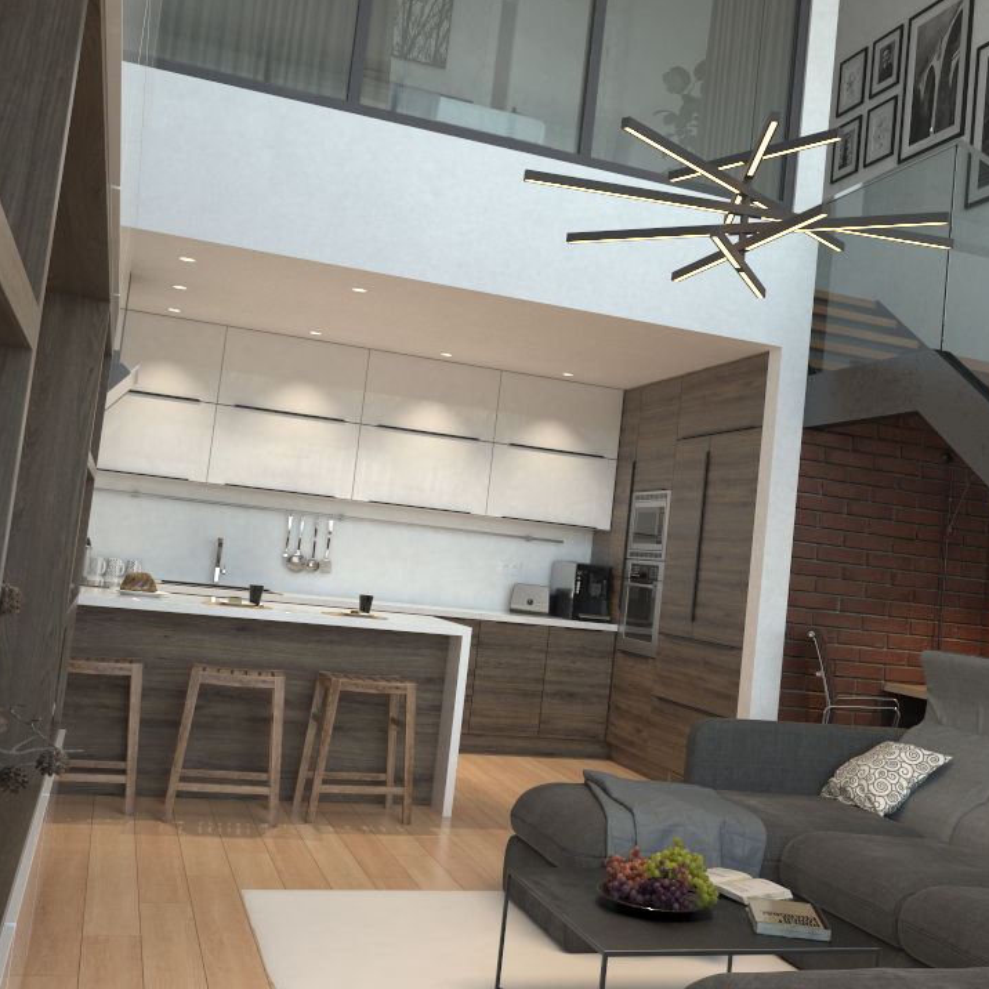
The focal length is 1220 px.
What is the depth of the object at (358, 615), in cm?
558.8
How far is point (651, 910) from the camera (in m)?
3.040
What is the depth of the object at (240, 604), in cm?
543.7
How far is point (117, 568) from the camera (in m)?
7.197
